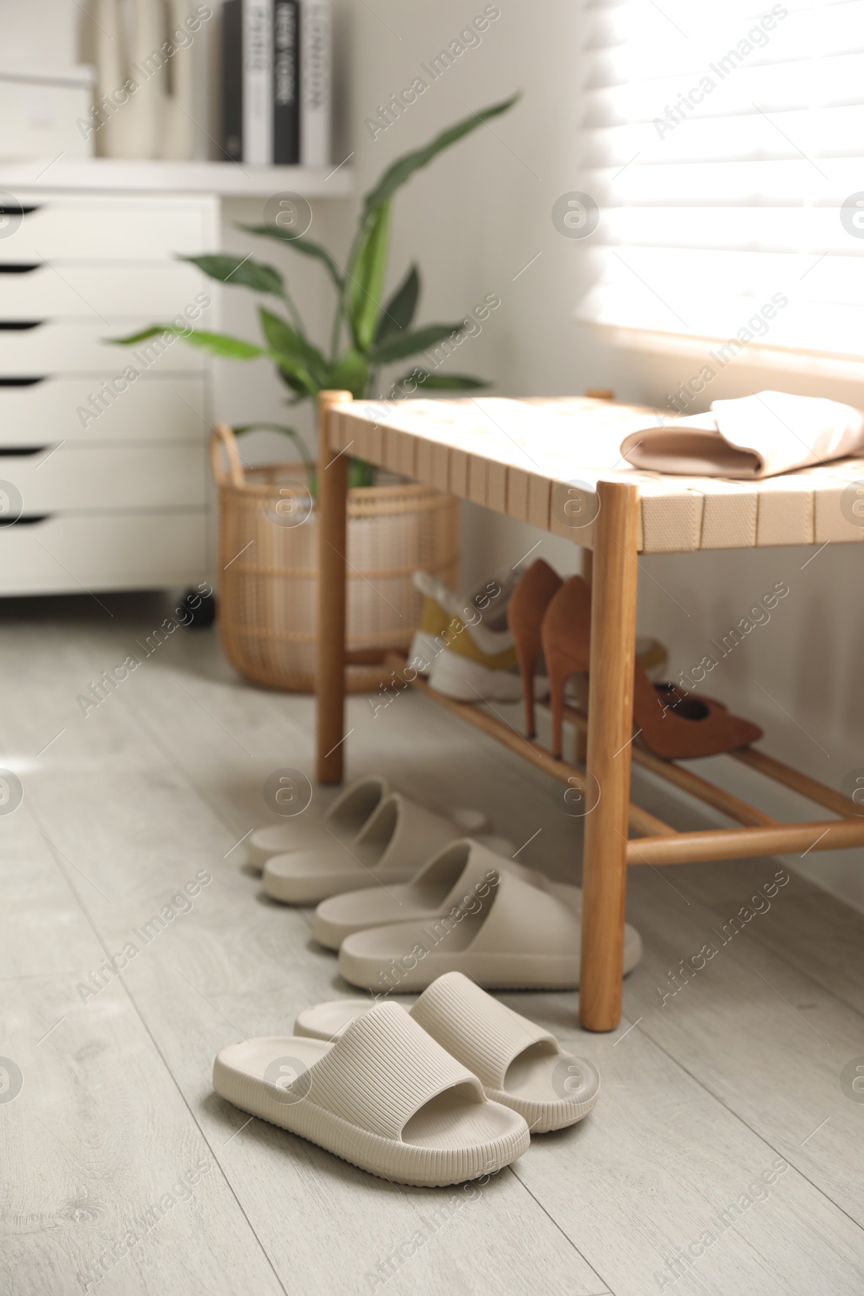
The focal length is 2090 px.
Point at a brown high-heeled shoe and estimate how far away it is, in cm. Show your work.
Pixel: (652, 705)
Edge pixels: (543, 625), (735, 749)
Size in the image = sqrt((735 - 543)^2 + (749 - 625)^2) = 229 px
Physical size: about 21.2 cm
Depth = focal length * physical size / size in the image = 2090 * 21.2 / 229 = 193.5 cm
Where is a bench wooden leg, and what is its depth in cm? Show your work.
Pixel: (611, 750)
Edge pixels: (599, 1027), (618, 483)
Size in the image = sqrt((618 - 599)^2 + (1027 - 483)^2) = 544 px
Physical size: about 43.6 cm
Depth = focal length * physical size / size in the image = 2090 * 43.6 / 544 = 167.5 cm
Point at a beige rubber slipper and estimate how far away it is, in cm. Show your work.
Pixel: (376, 1099)
Edge pixels: (218, 1058), (528, 1141)
Size in the image = sqrt((528 - 218)^2 + (1141 - 1058)^2) = 321 px
Physical size: about 23.7 cm
Depth = focal length * physical size / size in the image = 2090 * 23.7 / 321 = 154.3 cm
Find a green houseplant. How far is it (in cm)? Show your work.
Pixel: (354, 305)
Edge pixels: (237, 429), (517, 95)
Size in the image = sqrt((517 - 237)^2 + (429 - 95)^2) = 436 px
Physical size: about 53.8 cm
Depth = focal length * physical size / size in the image = 2090 * 53.8 / 436 = 257.9 cm
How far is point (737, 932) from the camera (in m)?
1.903
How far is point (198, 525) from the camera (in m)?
2.970
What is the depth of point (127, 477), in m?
2.917
